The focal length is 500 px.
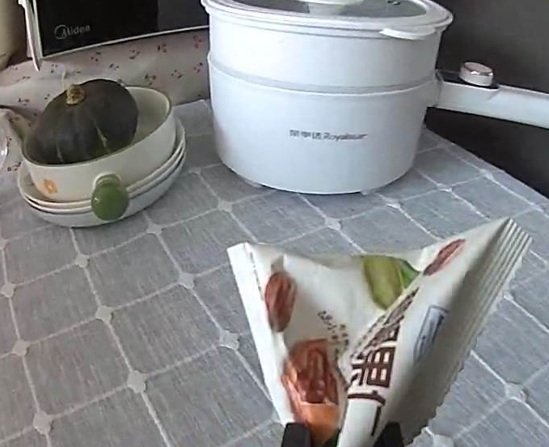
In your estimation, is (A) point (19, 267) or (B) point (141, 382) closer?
(B) point (141, 382)

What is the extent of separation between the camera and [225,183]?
0.494m

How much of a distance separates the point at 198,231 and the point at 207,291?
0.252 ft

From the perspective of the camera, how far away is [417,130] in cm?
47.8

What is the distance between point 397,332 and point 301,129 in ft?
1.048

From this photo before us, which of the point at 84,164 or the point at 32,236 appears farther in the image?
the point at 32,236

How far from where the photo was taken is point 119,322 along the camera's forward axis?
13.61 inches

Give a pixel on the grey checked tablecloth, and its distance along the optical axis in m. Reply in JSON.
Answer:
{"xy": [37, 371], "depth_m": 0.306}

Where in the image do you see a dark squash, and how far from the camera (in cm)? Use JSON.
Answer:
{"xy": [87, 127], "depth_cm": 41.2}

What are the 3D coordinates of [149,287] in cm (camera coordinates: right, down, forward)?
(-9.8, 4.7, 37.7)

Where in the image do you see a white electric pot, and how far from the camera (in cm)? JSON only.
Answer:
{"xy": [322, 87], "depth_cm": 39.4}

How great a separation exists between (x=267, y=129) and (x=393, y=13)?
0.155 meters

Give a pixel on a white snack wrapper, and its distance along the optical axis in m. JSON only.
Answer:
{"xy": [361, 322], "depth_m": 0.129}

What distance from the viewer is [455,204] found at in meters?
0.472

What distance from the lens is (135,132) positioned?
1.481 feet

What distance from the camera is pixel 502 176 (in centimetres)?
52.4

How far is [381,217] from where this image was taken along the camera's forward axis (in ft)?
1.483

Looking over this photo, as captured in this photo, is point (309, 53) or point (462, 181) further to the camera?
point (462, 181)

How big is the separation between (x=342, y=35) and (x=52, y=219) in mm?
291

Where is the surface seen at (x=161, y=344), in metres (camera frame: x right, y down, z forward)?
(-0.080, 0.081, 0.331)

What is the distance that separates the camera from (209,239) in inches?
16.70
